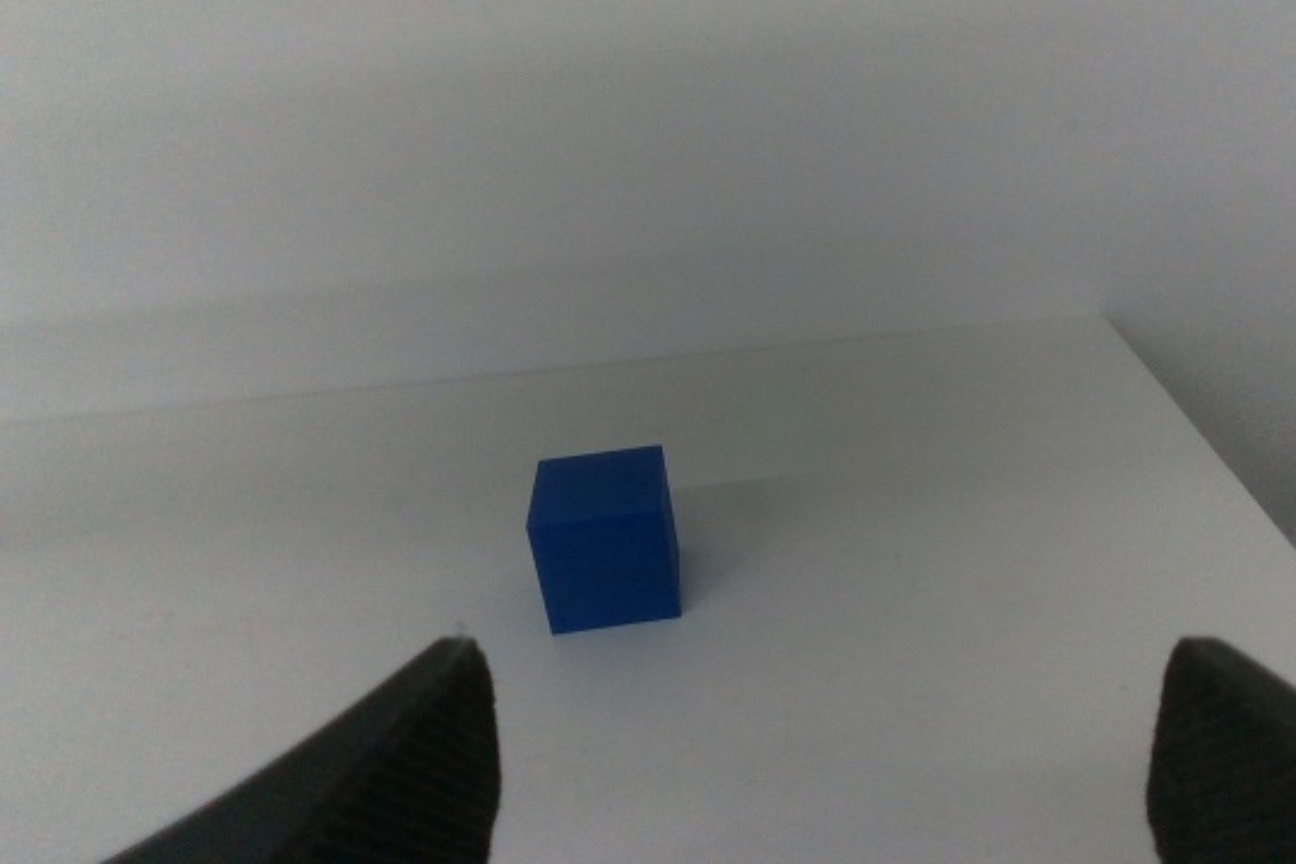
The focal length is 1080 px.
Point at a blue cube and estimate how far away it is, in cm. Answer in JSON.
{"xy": [603, 541], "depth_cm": 39.5}
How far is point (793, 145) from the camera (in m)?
0.583
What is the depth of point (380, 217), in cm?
59.2
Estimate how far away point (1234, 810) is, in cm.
10.0
